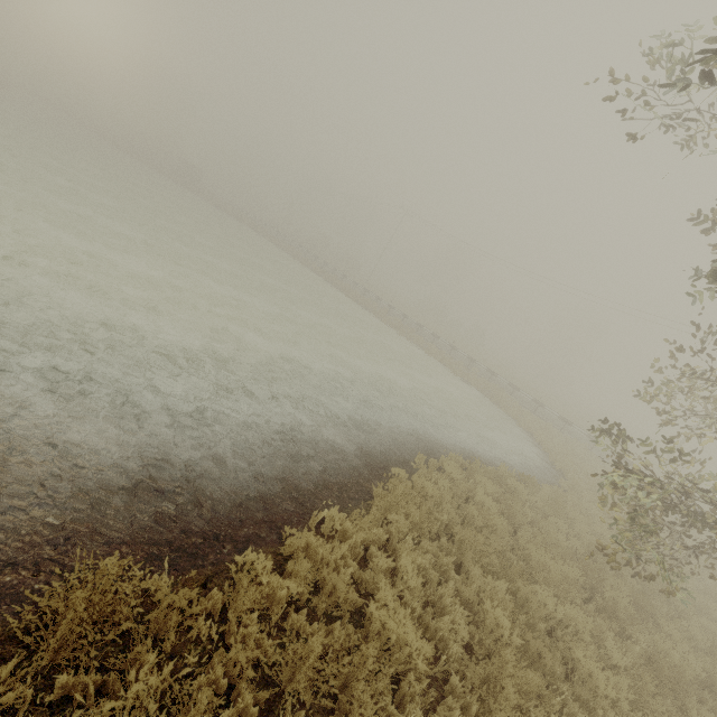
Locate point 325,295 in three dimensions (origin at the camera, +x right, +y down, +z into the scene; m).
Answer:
(-2.80, -5.37, 30.41)

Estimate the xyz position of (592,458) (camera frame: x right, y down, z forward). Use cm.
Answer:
(1369, 588, 2102)

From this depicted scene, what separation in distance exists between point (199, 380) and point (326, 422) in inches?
130

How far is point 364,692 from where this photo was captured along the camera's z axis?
3.72 meters

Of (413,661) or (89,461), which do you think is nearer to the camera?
(413,661)

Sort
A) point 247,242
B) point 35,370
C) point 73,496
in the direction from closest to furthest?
point 73,496, point 35,370, point 247,242

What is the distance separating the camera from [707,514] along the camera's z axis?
7.05 meters

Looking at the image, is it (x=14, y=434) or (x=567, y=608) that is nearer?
(x=14, y=434)

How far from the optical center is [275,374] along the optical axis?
1083cm

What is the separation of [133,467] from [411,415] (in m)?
9.77

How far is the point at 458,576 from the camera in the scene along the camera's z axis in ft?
20.2

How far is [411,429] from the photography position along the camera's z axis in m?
12.1

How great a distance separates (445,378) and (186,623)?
21645 millimetres

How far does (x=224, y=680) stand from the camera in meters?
3.31

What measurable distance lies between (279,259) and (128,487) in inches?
1327

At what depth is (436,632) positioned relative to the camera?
5.04 meters

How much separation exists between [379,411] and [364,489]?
4685 mm

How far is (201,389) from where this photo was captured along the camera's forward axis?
8.12 meters

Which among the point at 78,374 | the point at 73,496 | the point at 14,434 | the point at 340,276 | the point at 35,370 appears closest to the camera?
the point at 73,496

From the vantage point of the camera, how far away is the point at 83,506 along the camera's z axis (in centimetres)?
438

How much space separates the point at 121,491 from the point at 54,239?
12256 mm

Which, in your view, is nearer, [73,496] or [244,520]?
[73,496]
